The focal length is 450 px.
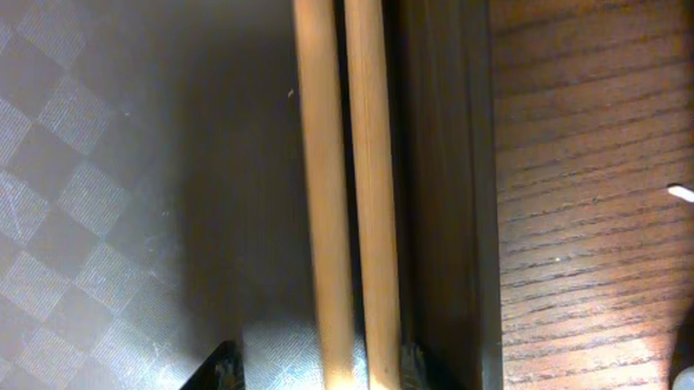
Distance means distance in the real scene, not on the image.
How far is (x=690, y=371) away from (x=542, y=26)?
0.084 meters

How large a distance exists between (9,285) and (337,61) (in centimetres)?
8.9

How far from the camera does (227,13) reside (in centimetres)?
9.2

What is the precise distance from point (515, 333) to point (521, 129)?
0.157 feet

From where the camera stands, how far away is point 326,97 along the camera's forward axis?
0.088 meters

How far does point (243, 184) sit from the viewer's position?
0.320ft

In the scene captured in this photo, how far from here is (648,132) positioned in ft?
0.331

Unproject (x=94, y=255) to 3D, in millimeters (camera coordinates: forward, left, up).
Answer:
(98, 57, -14)

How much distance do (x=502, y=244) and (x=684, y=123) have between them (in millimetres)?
47

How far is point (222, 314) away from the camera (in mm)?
102

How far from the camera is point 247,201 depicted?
98 mm

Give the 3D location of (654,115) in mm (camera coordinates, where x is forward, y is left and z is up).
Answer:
(101, -67, 17)

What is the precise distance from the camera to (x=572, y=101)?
99 mm

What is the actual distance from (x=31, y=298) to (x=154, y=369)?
0.033 m

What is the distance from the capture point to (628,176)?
0.335 feet

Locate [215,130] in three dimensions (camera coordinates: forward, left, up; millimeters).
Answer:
(96, 28, 14)

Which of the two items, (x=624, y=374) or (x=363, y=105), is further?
(x=624, y=374)

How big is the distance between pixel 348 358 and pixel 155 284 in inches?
1.83

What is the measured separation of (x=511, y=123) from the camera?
0.099m
